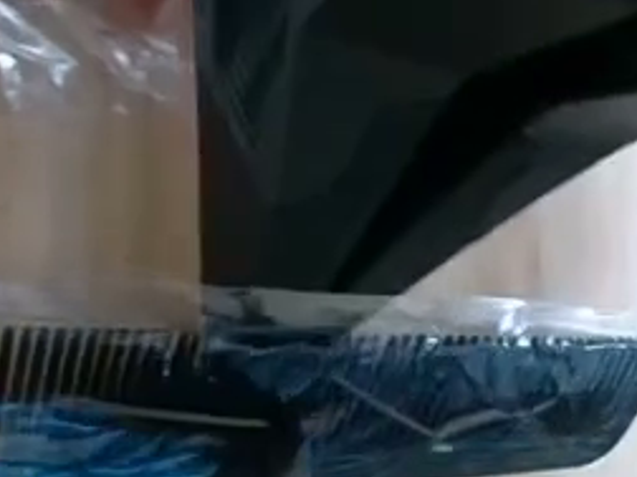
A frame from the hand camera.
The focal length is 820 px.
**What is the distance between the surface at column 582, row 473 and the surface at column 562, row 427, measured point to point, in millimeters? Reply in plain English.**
The segment joining the surface at column 582, row 473 and the surface at column 562, row 427 has a length of 23 mm.

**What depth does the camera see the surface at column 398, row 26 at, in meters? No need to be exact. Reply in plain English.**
The distance between the lens and the surface at column 398, row 26 is 0.06 m.

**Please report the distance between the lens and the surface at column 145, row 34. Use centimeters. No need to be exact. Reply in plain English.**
The distance from the camera to the surface at column 145, row 34 is 12 cm.

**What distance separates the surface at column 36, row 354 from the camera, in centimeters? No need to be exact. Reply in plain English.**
The range from the camera to the surface at column 36, row 354 is 10 cm.

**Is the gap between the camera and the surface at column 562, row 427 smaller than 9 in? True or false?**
True

